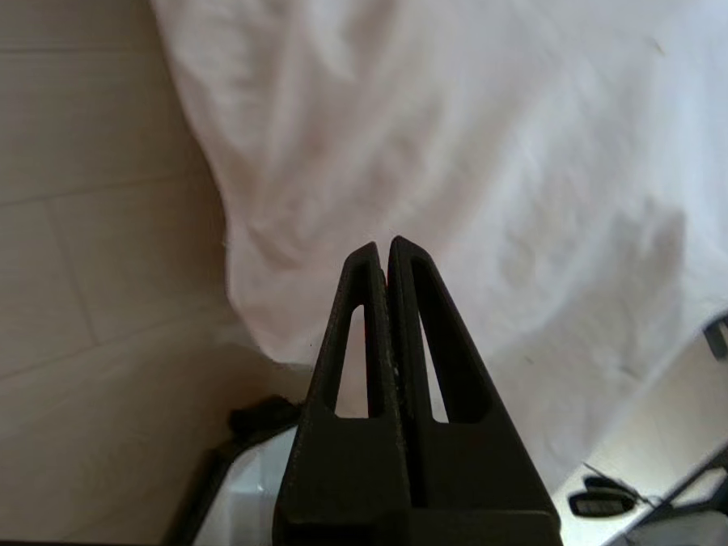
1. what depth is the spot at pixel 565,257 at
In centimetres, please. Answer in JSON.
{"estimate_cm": 23.9}
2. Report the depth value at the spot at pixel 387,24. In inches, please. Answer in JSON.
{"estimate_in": 9.0}
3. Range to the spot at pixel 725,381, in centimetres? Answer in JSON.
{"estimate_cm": 166.9}
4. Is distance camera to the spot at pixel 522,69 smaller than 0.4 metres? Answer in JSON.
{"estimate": true}
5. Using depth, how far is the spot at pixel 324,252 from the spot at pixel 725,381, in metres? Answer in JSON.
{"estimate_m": 1.848}
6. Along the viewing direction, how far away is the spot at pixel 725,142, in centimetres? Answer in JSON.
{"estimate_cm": 23.5}
